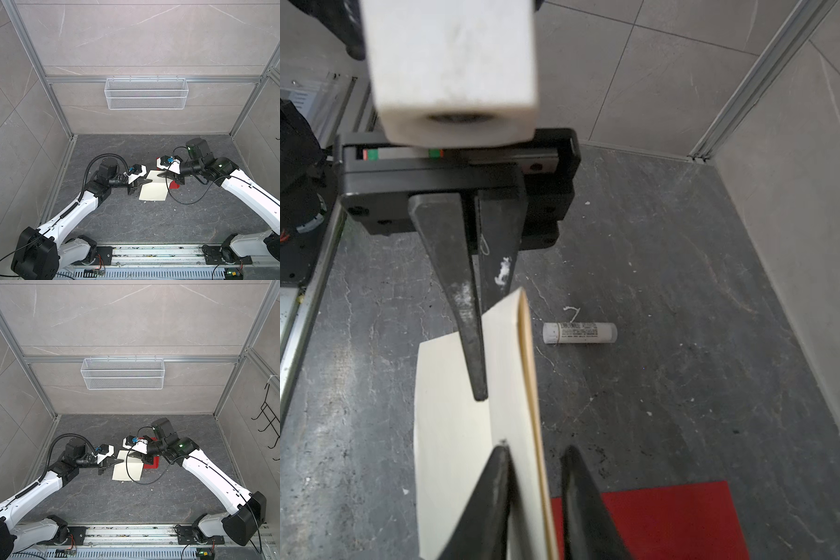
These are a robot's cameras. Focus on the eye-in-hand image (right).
Input: how far forward along the approach axis is the small white glue stick at column 579, row 334 relative to the finger tips
a: 0.143 meters
b: 0.272 meters
Output: b: 0.272 meters
Input: Is the target, the small white glue stick at column 579, row 334, left or right of where the fingers are?
a: right
b: left
Output: a: right
Input: Figure out the three-component gripper-frame offset to the red envelope at column 666, row 521.
a: right: 0.146 meters; up: 0.289 meters; forward: 0.133 meters
b: right: 0.146 meters; down: 0.289 meters; forward: 0.133 meters
c: left: 0.146 meters; up: 0.289 meters; forward: 0.133 meters
d: left: 0.146 meters; down: 0.289 meters; forward: 0.133 meters
Output: b: right: 0.146 meters; down: 0.289 meters; forward: 0.133 meters
